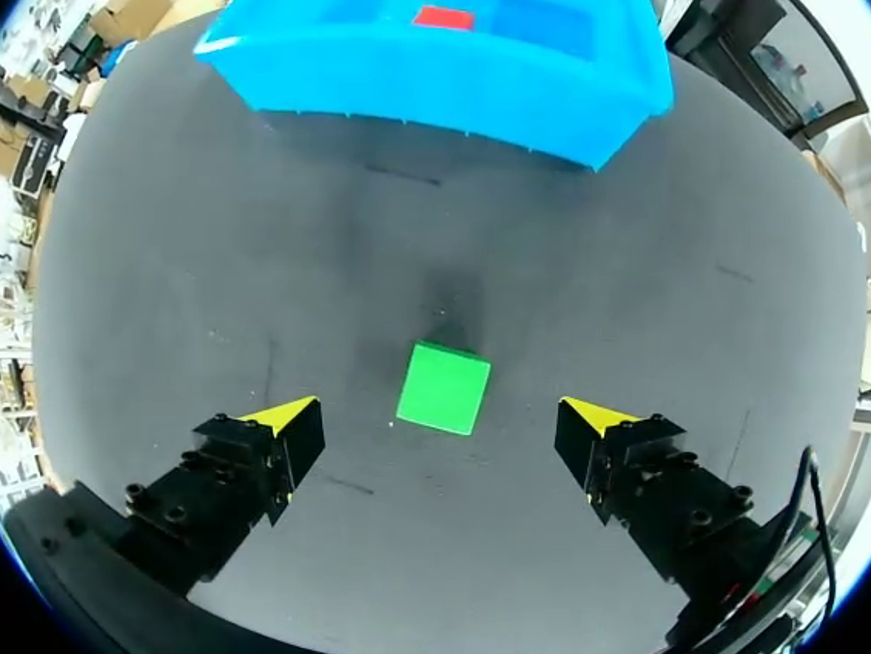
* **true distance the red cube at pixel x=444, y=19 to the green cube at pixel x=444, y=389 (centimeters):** 18.1
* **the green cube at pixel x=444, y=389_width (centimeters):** 2.9
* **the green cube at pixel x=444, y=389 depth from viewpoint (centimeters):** 11.4
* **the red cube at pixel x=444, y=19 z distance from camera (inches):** 5.1
